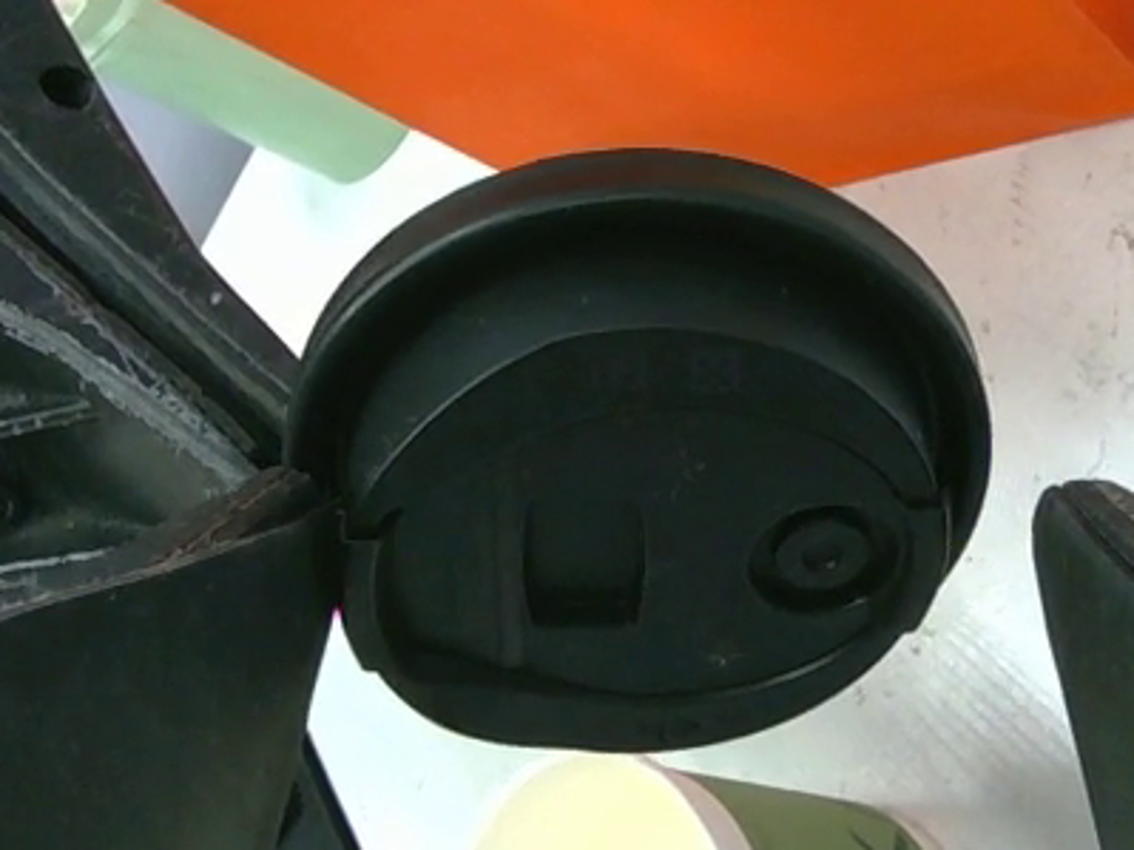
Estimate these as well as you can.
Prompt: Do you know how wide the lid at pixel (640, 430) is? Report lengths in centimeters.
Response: 7.3 cm.

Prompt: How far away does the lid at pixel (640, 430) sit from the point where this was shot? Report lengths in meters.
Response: 0.129 m.

